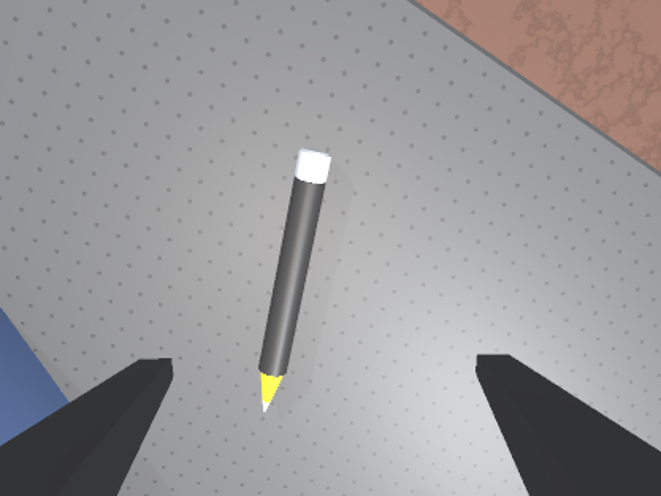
The distance from the camera to the marker at (x=292, y=267) comes out to 188 millimeters.
Between the point at (x=398, y=400) and the point at (x=533, y=91), the one that comes first in depth is the point at (x=533, y=91).
The camera is separated from the point at (x=45, y=333) by 206 millimeters.
In camera coordinates, the point at (x=458, y=91) has a depth of 184 millimeters.
The distance from the camera to the point at (x=221, y=381) comes out to 214 millimeters.
The depth of the point at (x=171, y=466) is 225 millimeters.
The distance separating the marker at (x=292, y=267) and the point at (x=533, y=91) is roughly 110 millimeters.
The camera is separated from the point at (x=596, y=227) by 199 millimeters.
